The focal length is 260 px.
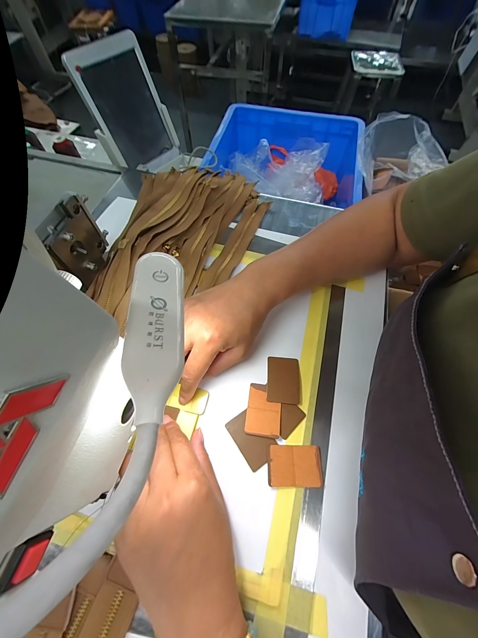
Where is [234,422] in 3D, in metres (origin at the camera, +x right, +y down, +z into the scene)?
(-0.005, 0.107, 0.268)

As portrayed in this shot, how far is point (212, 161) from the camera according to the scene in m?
0.585

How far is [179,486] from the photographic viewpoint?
18.4 centimetres

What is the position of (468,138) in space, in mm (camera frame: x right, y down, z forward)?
(1612, -1268, 1803)

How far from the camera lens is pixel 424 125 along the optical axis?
0.487m

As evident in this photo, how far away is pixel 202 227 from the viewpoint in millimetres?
382

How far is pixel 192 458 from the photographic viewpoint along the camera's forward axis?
20.7cm

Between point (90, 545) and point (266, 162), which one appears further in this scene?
point (266, 162)

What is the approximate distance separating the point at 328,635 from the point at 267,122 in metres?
0.945

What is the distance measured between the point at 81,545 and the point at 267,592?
0.222 meters

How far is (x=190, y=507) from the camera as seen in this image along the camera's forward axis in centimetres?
17.7

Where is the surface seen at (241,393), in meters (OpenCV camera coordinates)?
(0.003, 0.087, 0.301)

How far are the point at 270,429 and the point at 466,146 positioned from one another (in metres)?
2.606

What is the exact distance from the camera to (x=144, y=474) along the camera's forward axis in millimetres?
92

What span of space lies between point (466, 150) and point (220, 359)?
2.603m

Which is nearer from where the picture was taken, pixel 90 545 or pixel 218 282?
pixel 90 545

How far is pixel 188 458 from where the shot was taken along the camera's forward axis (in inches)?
8.06

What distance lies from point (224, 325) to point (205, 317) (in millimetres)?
19

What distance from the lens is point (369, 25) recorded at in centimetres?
186.8

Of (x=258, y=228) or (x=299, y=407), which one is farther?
(x=258, y=228)

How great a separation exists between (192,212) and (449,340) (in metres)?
0.349

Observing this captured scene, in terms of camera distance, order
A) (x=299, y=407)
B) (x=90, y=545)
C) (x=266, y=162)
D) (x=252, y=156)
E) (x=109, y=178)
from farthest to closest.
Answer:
(x=252, y=156)
(x=266, y=162)
(x=109, y=178)
(x=299, y=407)
(x=90, y=545)

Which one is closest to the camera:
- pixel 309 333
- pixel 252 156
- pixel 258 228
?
pixel 309 333
